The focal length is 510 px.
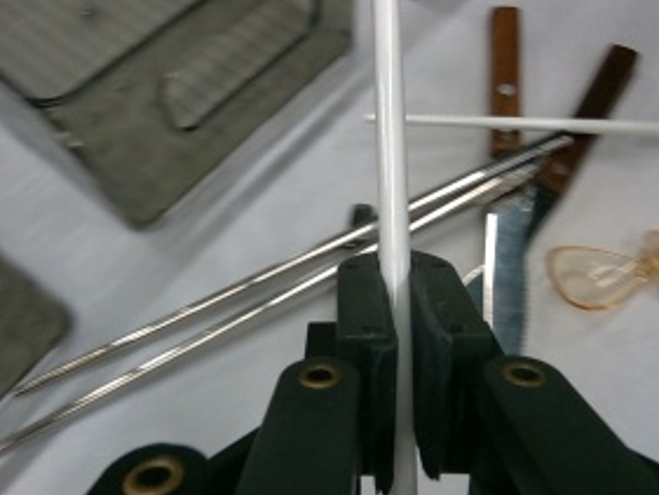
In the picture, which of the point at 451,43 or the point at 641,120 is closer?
the point at 641,120

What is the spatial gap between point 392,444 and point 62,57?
273 mm

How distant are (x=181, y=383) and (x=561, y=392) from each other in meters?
0.152

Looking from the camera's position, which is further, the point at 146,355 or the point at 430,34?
the point at 430,34

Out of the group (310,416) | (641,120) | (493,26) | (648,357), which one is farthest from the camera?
(493,26)

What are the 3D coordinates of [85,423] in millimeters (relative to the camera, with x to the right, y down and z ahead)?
(-86, 63, 182)

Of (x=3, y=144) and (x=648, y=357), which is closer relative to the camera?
(x=648, y=357)

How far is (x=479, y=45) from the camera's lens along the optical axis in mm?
263

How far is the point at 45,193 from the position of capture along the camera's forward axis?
0.230m

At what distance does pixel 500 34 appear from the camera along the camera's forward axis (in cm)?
25.2

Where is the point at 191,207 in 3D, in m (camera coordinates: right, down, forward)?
(-0.060, -0.017, 0.223)

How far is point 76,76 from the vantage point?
0.261 metres

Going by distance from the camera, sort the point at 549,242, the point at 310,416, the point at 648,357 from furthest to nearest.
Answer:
the point at 549,242
the point at 648,357
the point at 310,416

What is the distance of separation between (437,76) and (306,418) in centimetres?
22.7

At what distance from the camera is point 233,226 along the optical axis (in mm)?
218

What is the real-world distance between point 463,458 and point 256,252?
149 millimetres

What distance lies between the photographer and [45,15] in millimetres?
284

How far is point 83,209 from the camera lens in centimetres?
22.5

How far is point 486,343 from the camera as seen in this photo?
75 mm

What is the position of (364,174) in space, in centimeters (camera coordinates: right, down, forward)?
(1.6, -3.2, 22.8)

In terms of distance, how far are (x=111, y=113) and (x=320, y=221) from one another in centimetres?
8.9

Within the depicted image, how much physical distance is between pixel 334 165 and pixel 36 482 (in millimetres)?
165

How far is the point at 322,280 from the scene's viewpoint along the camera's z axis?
0.204 m
